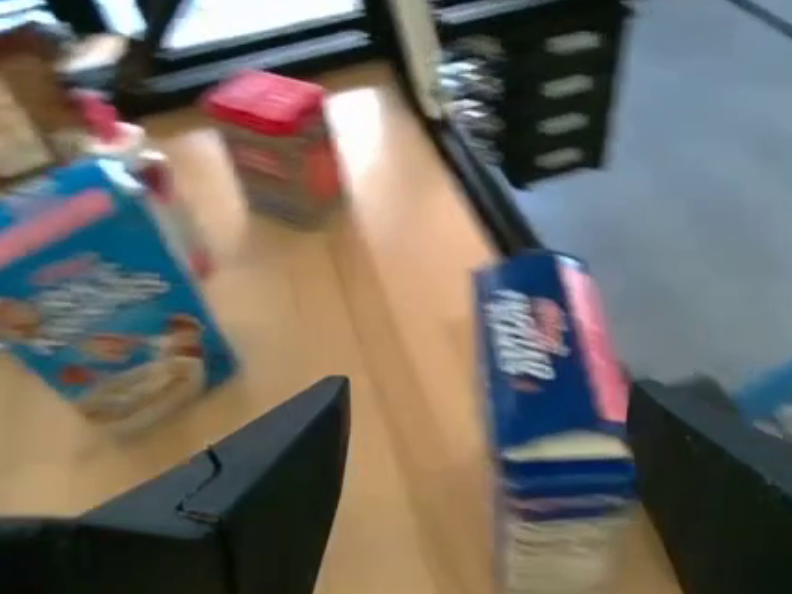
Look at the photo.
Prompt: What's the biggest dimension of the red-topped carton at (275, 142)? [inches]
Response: Approximately 4.0 inches.

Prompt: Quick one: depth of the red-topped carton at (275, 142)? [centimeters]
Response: About 34.7 centimeters.

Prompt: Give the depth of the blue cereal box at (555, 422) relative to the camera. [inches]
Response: The camera is 6.0 inches from the blue cereal box at (555, 422).

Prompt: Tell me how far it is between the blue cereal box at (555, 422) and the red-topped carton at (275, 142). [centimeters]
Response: roughly 26.0 centimeters

